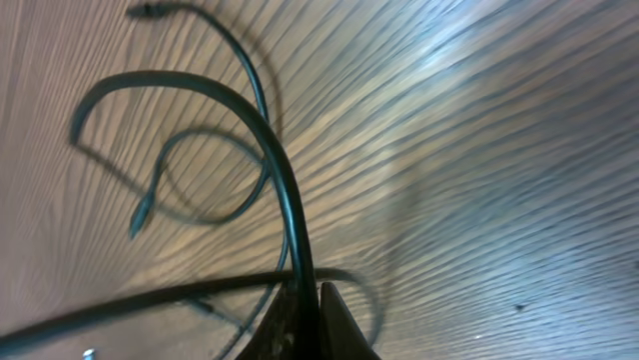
the surface at (614,234) depth:
127 millimeters
3D dist the surface at (145,249) to the surface at (308,39):
244 millimeters
the surface at (173,178) z distance from camera:
240 millimeters
the surface at (510,124) camera range:
130 millimeters
the surface at (145,249) range from camera:
294 millimeters
the surface at (479,232) depth from viewpoint:
150 millimeters
depth to the surface at (308,39):
155 millimeters
distance from the surface at (479,232) to the surface at (562,82):
70 millimeters
